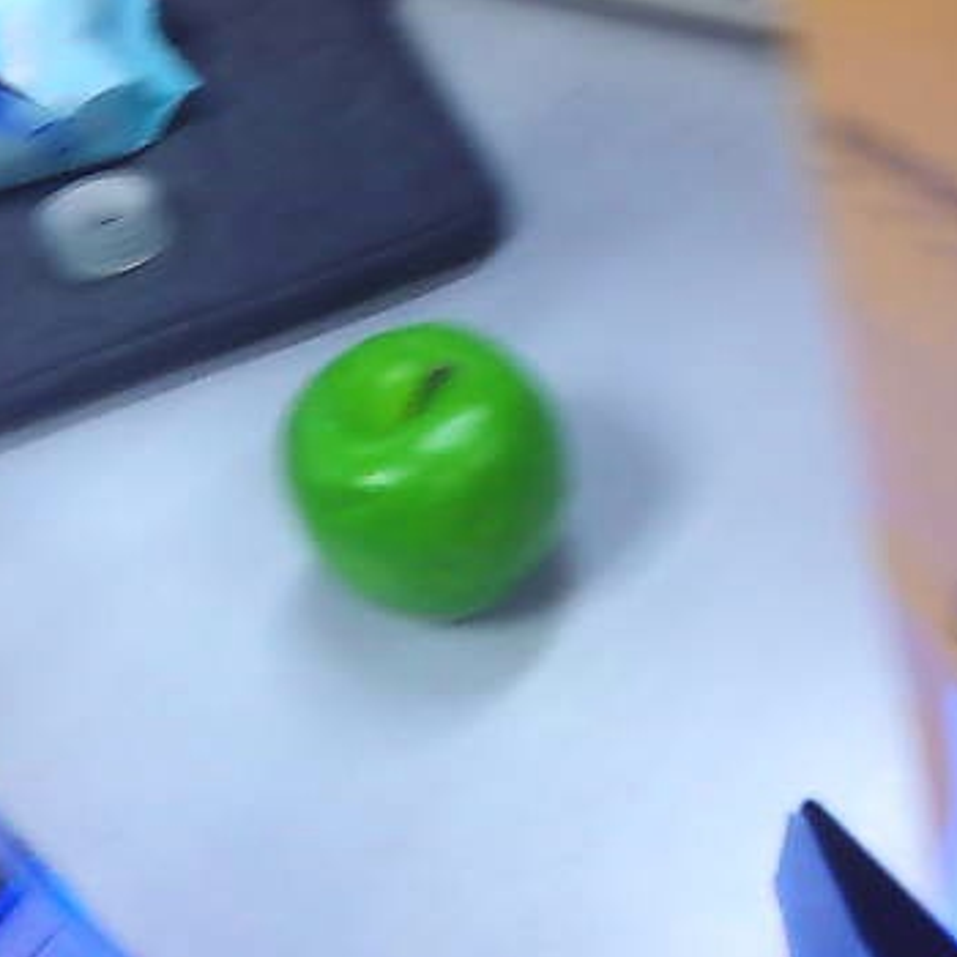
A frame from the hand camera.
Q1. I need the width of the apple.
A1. Roughly 0.082 meters.

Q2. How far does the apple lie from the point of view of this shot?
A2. Roughly 0.323 meters.

